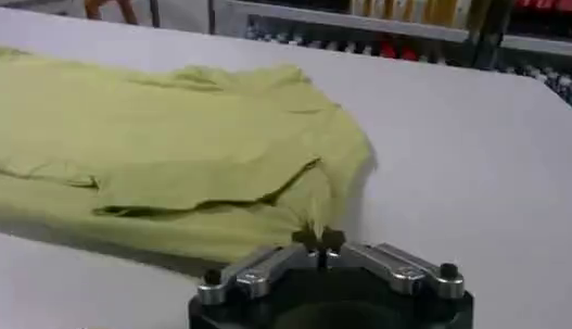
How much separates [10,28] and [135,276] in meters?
0.641

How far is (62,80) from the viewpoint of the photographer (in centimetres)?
46.3

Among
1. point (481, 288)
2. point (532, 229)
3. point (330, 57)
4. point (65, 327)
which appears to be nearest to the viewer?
point (65, 327)

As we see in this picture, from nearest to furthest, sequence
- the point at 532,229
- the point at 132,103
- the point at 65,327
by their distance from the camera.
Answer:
the point at 65,327, the point at 532,229, the point at 132,103

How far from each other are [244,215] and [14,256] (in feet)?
0.480

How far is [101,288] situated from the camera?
0.720ft

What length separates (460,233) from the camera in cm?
26.8

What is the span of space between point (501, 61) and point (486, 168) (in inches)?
50.05

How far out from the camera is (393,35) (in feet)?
4.635

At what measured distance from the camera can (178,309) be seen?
0.209m

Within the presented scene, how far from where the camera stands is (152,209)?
0.905 ft

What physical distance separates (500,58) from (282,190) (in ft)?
4.681

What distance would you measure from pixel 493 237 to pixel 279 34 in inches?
54.08

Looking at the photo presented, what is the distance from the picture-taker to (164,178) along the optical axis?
30.6 cm

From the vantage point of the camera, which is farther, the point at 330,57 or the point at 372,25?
the point at 372,25

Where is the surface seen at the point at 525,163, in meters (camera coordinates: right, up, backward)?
(0.253, 0.001, -0.360)

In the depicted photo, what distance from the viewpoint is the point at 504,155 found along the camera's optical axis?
1.218 feet

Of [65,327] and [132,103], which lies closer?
[65,327]

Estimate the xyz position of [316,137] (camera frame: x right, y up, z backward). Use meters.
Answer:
(0.032, 0.028, -0.376)

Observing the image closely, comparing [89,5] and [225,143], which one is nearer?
[225,143]

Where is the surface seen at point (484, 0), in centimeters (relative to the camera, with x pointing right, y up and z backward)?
(63.4, 52.3, -109.3)

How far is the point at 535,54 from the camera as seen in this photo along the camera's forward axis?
4.359 feet

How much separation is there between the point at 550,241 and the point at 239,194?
24.6 cm
